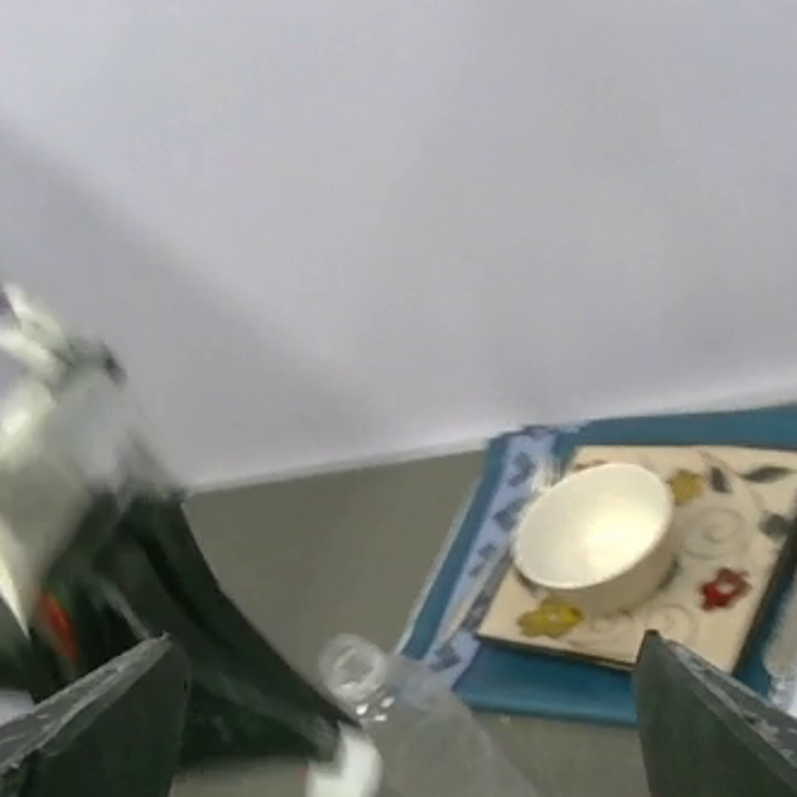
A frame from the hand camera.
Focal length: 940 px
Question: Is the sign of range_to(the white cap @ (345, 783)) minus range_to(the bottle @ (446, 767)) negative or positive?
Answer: negative

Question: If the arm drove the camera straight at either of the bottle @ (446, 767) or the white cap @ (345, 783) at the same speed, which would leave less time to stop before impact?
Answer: the white cap

